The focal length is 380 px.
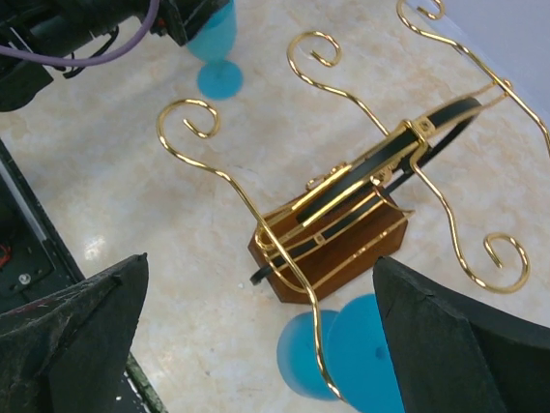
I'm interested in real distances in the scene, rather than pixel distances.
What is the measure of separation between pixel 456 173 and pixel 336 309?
0.919ft

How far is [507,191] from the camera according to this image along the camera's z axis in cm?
57.3

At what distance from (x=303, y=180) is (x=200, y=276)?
20.4 cm

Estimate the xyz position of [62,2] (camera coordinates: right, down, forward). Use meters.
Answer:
(-0.194, -0.186, 0.340)

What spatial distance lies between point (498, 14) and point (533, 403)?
0.70 meters

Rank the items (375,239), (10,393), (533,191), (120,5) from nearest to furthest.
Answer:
1. (10,393)
2. (120,5)
3. (375,239)
4. (533,191)

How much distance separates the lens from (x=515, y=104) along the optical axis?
2.050 feet

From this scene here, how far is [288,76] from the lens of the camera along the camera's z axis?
627mm

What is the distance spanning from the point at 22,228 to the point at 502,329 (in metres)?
0.60

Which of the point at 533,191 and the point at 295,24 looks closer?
the point at 533,191

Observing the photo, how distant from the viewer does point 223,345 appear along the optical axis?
0.49 metres

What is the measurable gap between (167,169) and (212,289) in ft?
0.63

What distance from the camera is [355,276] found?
518 mm

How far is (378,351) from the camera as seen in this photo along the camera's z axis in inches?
9.28

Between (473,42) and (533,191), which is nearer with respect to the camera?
(533,191)

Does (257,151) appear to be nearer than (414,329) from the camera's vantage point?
No

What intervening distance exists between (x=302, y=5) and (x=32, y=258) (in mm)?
600

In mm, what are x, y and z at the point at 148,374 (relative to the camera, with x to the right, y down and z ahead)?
(-161, 214, 476)

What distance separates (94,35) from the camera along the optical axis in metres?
0.38

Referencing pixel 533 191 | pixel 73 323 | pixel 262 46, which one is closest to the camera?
pixel 73 323

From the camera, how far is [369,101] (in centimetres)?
61.8

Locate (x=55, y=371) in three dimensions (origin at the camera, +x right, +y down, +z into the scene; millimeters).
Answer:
(-49, 37, 83)

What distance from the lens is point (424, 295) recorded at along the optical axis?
0.339 feet
